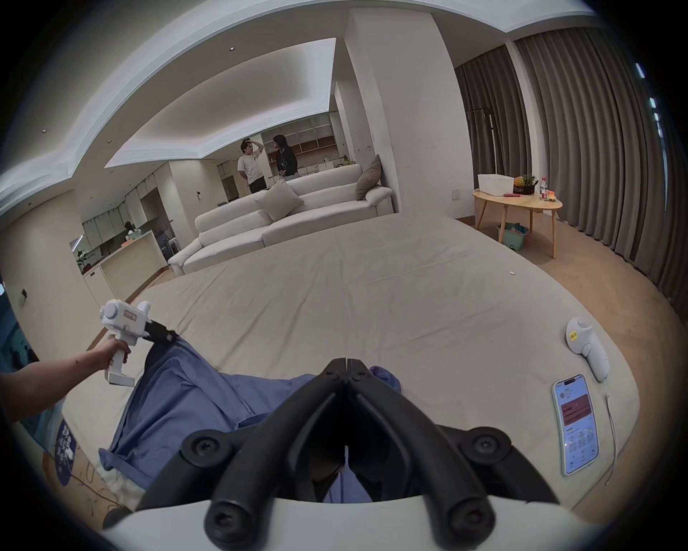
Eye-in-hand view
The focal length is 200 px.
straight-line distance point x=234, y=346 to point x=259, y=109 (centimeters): 516.3
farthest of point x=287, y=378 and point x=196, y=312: point x=196, y=312
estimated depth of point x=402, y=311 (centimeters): 38.3
